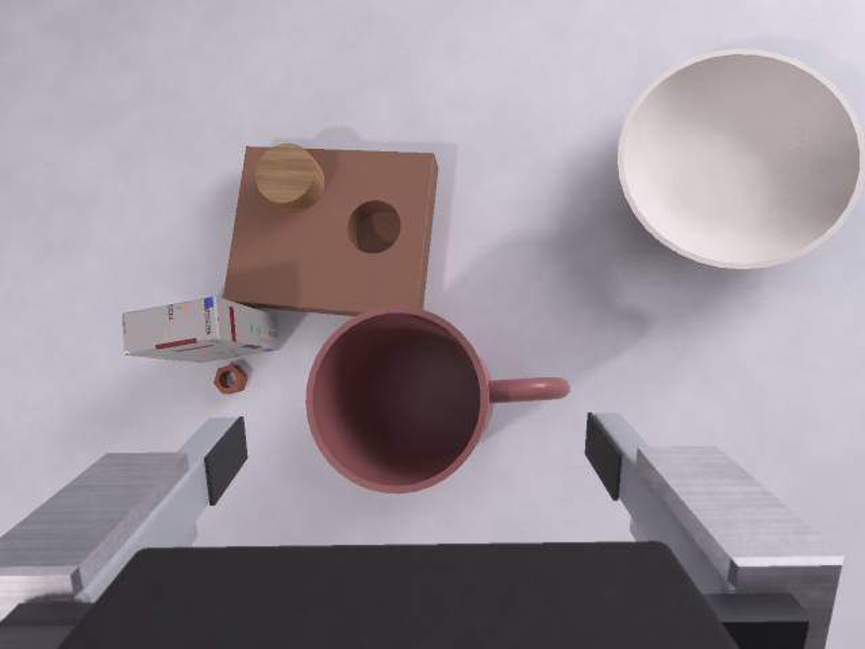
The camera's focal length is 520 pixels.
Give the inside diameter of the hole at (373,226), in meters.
0.03 m
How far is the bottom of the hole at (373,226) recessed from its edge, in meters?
0.02 m
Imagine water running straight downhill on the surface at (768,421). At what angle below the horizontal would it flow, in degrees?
0 degrees
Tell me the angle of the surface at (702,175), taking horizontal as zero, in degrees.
0 degrees
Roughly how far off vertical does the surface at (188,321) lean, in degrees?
90 degrees
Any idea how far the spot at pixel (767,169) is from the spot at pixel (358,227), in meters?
0.23 m
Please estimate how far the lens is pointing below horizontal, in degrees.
79 degrees
